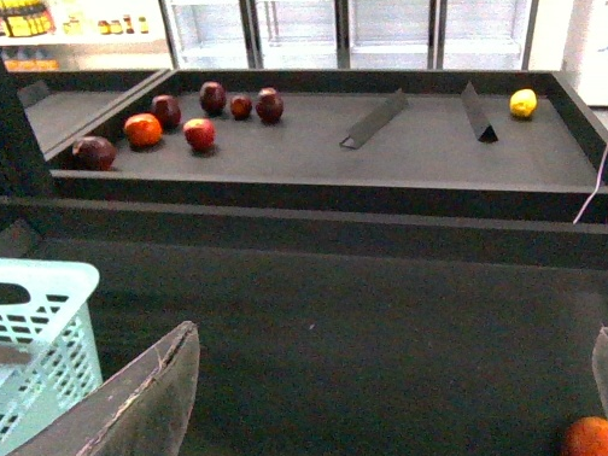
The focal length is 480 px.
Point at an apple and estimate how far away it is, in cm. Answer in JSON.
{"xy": [199, 129], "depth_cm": 115.6}
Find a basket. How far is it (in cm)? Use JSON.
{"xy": [16, 401], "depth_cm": 40.1}
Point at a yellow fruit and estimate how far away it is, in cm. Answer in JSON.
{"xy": [522, 103], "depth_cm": 129.1}
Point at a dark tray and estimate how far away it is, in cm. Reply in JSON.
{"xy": [397, 362], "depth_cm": 62.1}
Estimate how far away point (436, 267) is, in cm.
79.1
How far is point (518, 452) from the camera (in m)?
0.509
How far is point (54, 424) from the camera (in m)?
0.068
